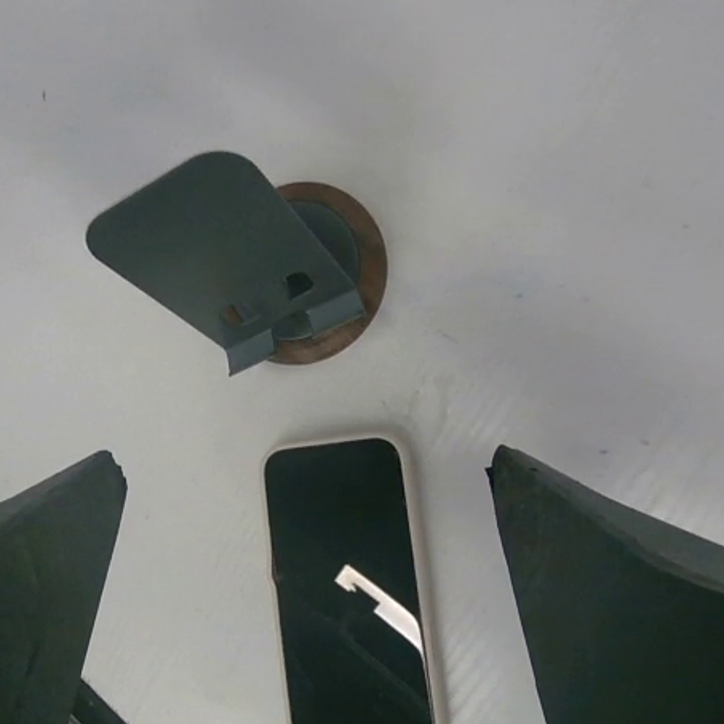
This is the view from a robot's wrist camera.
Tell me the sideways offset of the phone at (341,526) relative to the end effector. Right by 1.4 cm
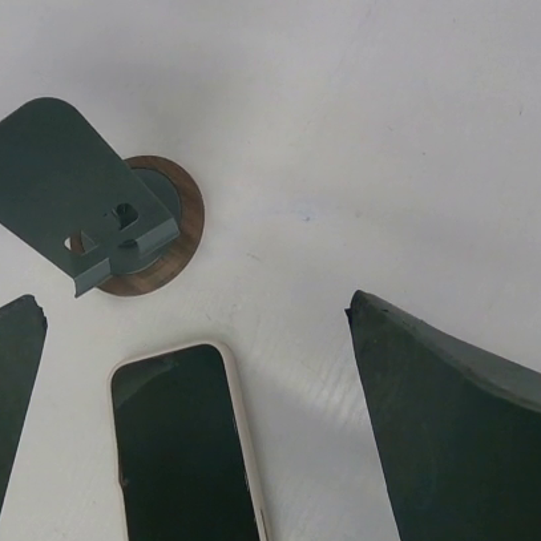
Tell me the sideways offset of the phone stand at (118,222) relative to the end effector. Left by 4.2 cm
